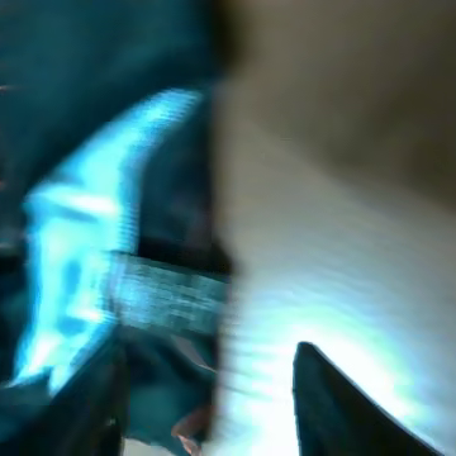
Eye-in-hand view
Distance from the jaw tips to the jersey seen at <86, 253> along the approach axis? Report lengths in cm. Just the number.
10.5
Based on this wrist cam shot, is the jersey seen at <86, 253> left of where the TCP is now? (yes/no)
yes
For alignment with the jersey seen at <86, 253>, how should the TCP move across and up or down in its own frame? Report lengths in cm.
left 6.0, down 2.5
